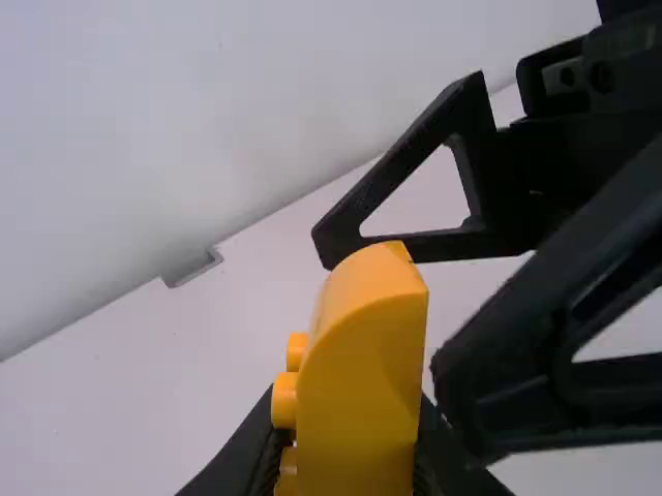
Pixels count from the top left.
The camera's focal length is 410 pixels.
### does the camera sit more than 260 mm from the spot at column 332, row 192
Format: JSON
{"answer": true}

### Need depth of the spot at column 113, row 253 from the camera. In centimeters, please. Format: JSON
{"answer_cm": 42.4}

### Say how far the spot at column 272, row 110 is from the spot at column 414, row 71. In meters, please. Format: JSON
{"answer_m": 0.234}

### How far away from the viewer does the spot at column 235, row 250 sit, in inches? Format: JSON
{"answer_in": 18.5}

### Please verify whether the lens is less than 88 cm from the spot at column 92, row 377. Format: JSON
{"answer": true}

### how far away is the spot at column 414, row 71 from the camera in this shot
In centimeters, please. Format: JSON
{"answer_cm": 57.2}

